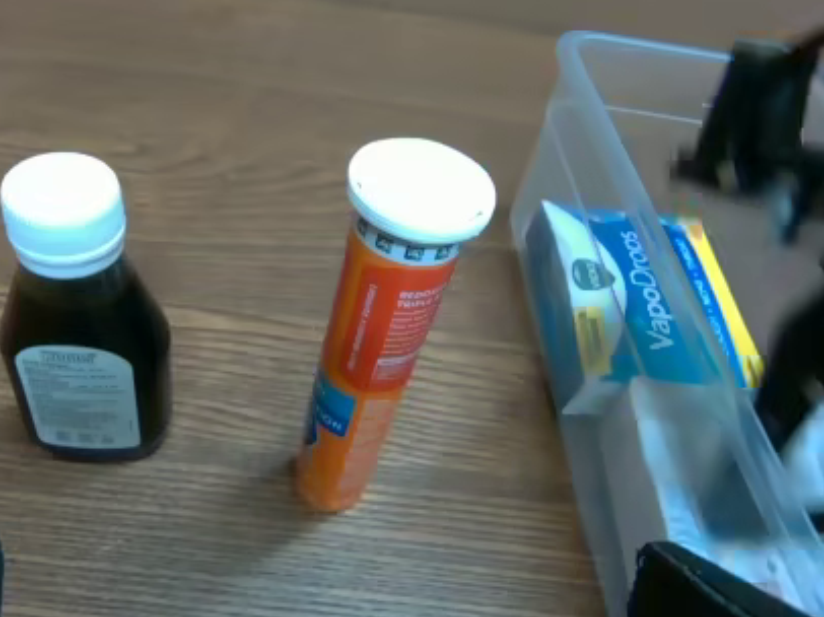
Fingertips: closer than 300 millimetres to the white-and-blue box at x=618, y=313? Answer in JSON. -> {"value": true}
How far should the hand move laterally to line up with the brown bottle? I need it in millimetres. Answer in JSON. Count right as positive. -> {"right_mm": -65}
What lateral and vertical jog brings the TCP onto the line toward the container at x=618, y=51? I need it in millimetres. Answer in JSON. Use signs: + is right and down. -> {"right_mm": 143, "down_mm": -55}
How far away along the pointing direction is the brown bottle from the gripper fingertips? I need it in millimetres. Answer in JSON. -> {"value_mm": 98}
Relative to the TCP, is the orange tube off to the right? Answer in JSON. -> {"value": true}
What is the remaining forward travel for the fingers to reach the container? I need it in millimetres. Answer in JSON. -> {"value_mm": 267}
In gripper-forward terms, how far away is the orange tube from the tips? I need it in millimetres. Answer in JSON. -> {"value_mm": 82}
